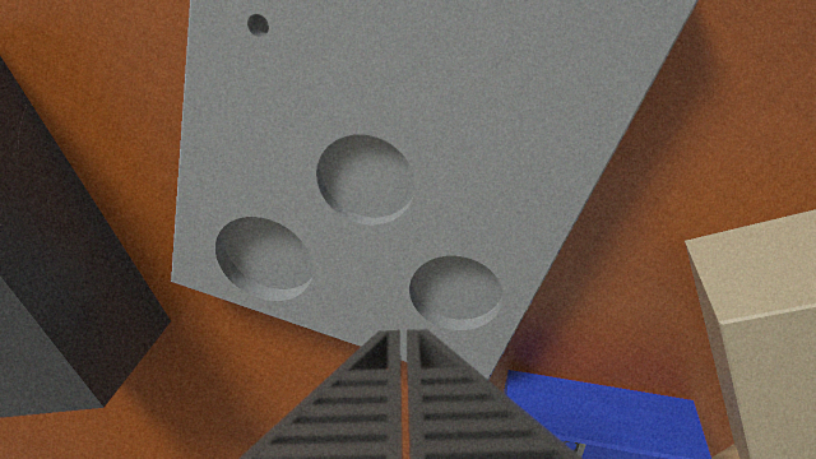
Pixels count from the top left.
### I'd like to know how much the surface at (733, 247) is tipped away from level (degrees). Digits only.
90

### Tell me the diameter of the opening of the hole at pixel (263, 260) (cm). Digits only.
2.7

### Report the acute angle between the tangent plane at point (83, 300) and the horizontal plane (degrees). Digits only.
90

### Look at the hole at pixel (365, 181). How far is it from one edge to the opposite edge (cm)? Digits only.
2.4

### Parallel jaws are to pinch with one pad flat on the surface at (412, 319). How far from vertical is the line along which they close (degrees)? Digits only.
1

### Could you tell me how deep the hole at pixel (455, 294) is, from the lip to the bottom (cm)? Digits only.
0.4

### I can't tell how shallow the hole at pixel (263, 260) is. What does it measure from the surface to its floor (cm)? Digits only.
0.5

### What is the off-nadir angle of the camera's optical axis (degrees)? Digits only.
34

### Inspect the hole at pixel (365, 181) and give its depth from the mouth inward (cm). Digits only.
0.4

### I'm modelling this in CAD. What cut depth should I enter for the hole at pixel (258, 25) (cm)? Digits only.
0.3

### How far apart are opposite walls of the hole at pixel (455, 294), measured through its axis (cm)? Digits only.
2.4

